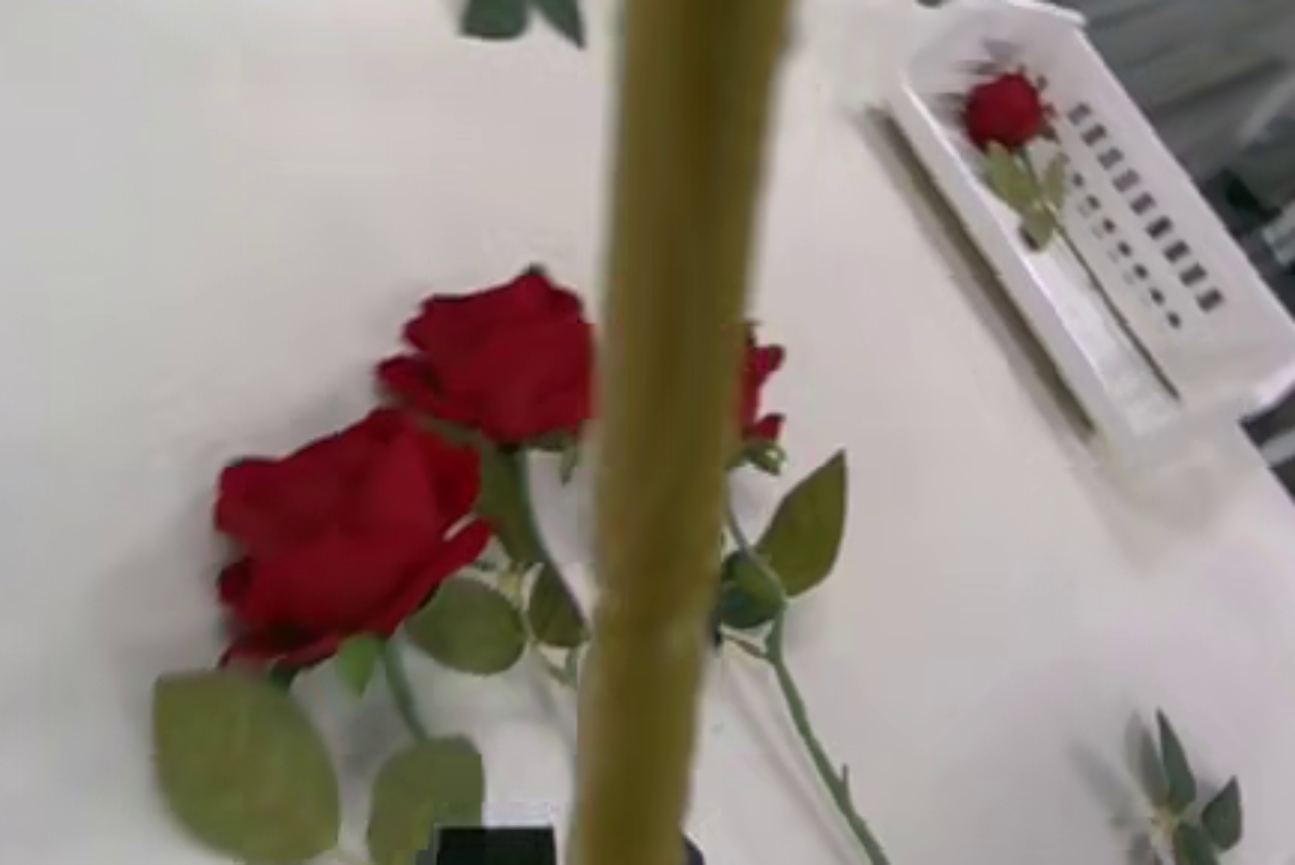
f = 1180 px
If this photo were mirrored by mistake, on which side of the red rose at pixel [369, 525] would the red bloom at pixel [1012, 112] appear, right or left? Left.
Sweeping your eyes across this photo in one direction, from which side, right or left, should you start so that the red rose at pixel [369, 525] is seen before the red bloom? Left.
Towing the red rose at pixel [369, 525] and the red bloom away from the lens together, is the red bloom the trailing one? No.
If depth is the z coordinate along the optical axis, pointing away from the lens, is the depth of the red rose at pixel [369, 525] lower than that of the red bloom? Yes.
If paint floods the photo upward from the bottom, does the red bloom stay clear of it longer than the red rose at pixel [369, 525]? Yes.
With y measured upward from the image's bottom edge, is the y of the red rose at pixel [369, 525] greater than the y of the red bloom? No.
